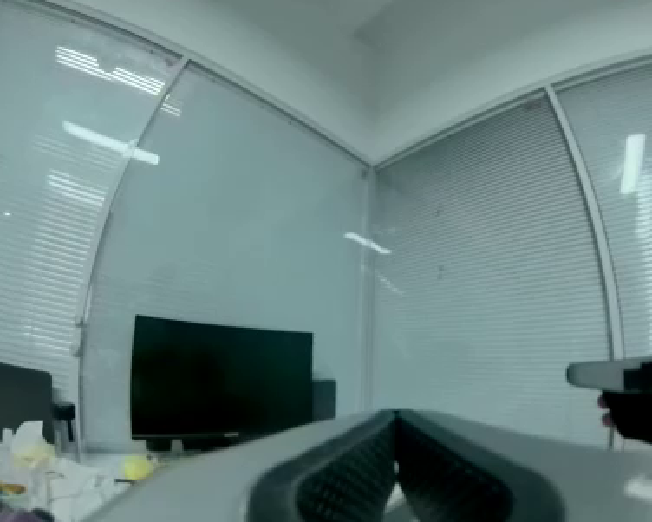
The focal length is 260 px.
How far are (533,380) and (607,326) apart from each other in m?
0.322

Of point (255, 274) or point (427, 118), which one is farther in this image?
point (427, 118)

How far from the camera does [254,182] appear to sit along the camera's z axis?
115.5 cm

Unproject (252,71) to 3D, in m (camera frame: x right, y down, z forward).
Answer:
(-0.408, -0.965, 1.216)

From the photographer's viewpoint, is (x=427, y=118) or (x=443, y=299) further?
(x=427, y=118)

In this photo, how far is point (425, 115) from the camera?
1.355 m

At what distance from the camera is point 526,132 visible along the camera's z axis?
887mm

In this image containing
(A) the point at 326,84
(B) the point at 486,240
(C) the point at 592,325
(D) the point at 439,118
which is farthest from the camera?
(A) the point at 326,84

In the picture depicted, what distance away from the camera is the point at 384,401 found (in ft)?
3.833

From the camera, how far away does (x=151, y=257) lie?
870 mm

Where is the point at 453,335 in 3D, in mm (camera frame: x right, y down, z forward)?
(526, 311, 973)

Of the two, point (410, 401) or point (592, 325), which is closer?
point (592, 325)

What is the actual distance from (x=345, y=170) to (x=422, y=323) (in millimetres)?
970

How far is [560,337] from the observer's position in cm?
64.1

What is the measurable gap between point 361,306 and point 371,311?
0.066m

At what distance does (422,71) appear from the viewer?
4.761ft

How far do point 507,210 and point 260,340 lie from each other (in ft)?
3.549

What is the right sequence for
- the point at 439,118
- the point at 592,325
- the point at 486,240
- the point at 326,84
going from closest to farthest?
the point at 592,325, the point at 486,240, the point at 439,118, the point at 326,84

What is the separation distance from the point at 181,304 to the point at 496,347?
3.852ft

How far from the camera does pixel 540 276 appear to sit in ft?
2.460

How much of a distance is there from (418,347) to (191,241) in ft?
3.410

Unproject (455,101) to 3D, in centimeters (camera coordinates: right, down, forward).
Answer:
(66.3, -89.5, 120.9)

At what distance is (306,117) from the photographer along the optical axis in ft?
4.428
